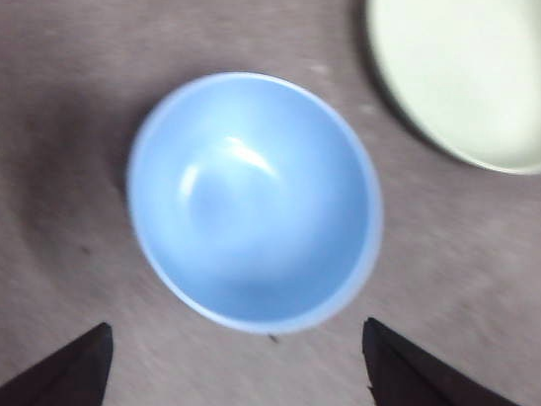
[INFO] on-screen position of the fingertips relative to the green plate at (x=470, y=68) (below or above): below
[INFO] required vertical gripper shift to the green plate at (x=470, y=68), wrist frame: up: 6.3 centimeters
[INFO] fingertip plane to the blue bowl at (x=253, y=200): 16.8 centimeters
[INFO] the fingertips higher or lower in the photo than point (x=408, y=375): higher
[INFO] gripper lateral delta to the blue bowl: right: 0.8 centimeters
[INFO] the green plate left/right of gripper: right
